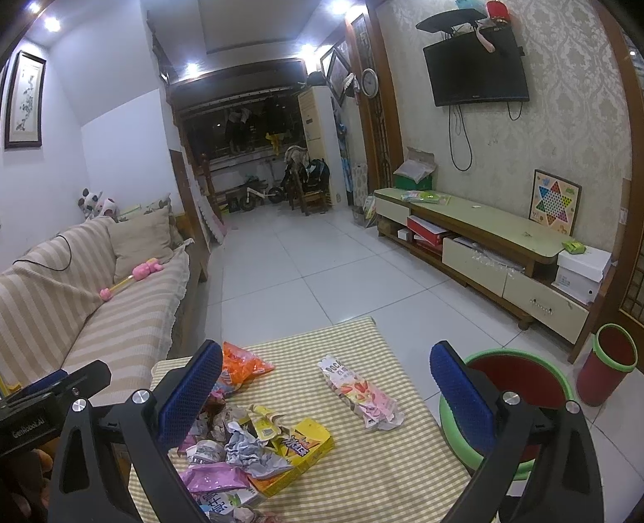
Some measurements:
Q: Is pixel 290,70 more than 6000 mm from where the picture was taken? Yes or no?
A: no
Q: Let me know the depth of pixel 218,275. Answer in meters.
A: approx. 2.067 m
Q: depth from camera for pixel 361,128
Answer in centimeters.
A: approx. 264.6 cm
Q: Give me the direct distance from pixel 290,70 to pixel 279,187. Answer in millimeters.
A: approx. 2105 mm
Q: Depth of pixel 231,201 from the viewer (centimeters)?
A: approx. 430.0 cm
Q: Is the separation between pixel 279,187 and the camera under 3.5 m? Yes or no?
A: no
